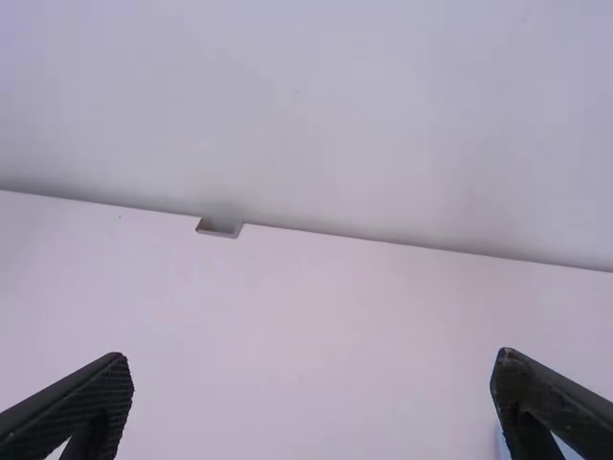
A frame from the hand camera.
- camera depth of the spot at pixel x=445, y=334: 421mm
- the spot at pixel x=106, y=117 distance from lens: 490mm
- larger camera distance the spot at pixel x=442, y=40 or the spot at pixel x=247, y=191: the spot at pixel x=247, y=191
